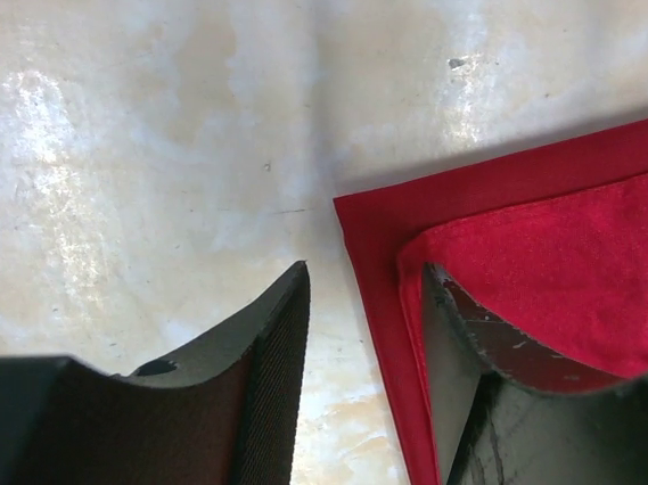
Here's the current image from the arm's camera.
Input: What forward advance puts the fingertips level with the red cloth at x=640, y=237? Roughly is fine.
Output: 1 inch.
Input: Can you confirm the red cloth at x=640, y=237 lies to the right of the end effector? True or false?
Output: True.
